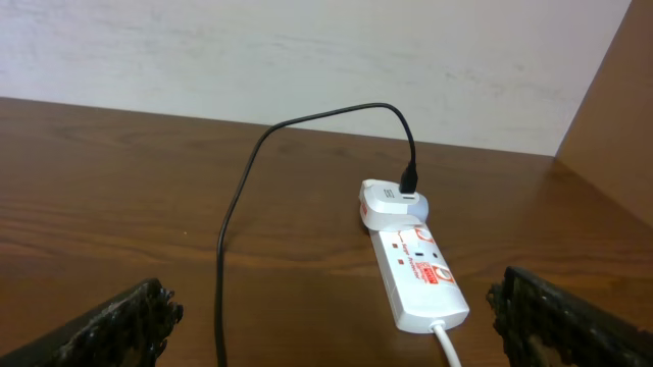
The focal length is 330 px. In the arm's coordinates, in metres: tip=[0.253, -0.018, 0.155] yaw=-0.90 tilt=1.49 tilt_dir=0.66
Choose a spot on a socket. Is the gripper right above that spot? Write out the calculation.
Socket: pixel (418, 270)
Where the gripper would land: below the image
Gap right in the image ~ 0.105 m
Gap up in the image ~ 0.159 m
Image right, in the arm's axes = (cos(yaw), sin(yaw)) = (cos(-0.90), sin(-0.90)) = (0.622, -0.783)
Image up, in the arm's axes = (-sin(yaw), cos(yaw)) = (0.783, 0.622)
Move = gap right * image right + gap up * image up = 0.105 * (0.622, -0.783) + 0.159 * (0.783, 0.622) = (0.190, 0.017) m
New position = tip + move = (0.253, -0.018) + (0.190, 0.017) = (0.443, -0.001) m
Distance to move = sqrt(0.190**2 + 0.017**2) = 0.191 m
Lined up (within 0.02 m)? 0.191 >= 0.02, so no
